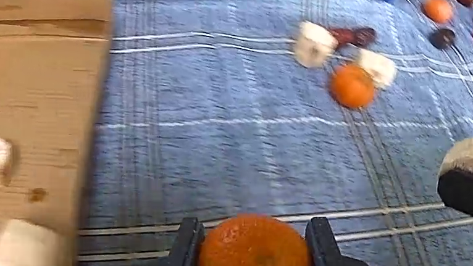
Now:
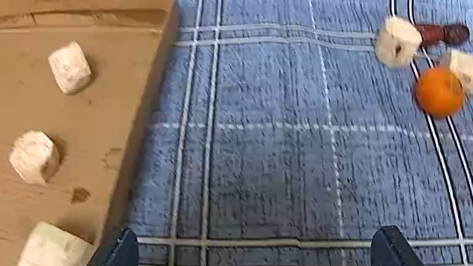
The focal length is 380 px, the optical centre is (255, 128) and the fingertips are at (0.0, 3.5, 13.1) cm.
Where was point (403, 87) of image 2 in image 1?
[320, 83]
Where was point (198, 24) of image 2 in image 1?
[130, 34]
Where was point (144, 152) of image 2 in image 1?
[94, 152]
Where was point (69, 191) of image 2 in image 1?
[28, 192]
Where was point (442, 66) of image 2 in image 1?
[354, 65]
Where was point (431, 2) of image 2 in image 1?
[341, 9]
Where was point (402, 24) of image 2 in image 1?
[317, 29]
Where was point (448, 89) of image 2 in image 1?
[360, 84]
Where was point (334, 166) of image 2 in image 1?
[266, 154]
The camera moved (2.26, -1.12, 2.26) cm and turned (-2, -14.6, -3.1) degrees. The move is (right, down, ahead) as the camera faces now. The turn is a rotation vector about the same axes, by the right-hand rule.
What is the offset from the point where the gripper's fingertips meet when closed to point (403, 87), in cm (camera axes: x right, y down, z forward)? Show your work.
In image 1: (320, 83)
Lens distortion: too large to triangulate
Estimated depth ≈ 24.2 cm
Right of the camera ≈ 10.0 cm
Down from the camera ≈ -2.8 cm
Offset = (right, down, depth) - fingertips = (10.0, -2.8, 24.2) - (0.0, 3.5, 13.1) = (10.0, -6.3, 11.1) cm
If I closed now, would that point be between the fingertips? no
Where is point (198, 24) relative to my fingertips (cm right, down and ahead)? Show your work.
In image 1: (130, 34)
Lens distortion: too large to triangulate
Estimated depth ≈ 27.2 cm
Right of the camera ≈ -4.2 cm
Down from the camera ≈ -7.7 cm
Offset = (right, down, depth) - fingertips = (-4.2, -7.7, 27.2) - (0.0, 3.5, 13.1) = (-4.2, -11.2, 14.1) cm
If I closed now, would that point be between the fingertips? no
